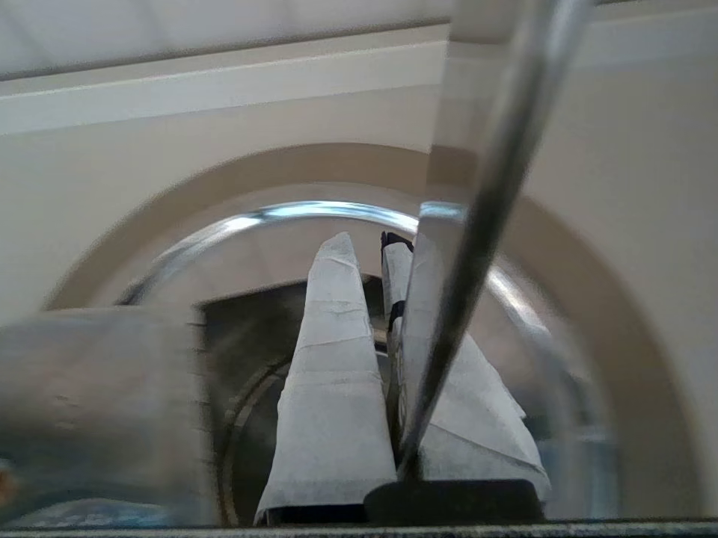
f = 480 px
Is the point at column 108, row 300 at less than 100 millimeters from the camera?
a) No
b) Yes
a
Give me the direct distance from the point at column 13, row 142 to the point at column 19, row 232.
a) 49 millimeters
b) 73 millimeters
b
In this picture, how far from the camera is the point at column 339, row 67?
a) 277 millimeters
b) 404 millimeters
a
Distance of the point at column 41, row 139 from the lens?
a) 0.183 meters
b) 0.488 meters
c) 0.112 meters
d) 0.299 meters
d
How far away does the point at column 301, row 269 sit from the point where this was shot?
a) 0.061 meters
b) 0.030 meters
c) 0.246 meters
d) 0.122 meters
c
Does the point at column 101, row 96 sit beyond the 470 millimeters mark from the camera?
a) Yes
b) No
b
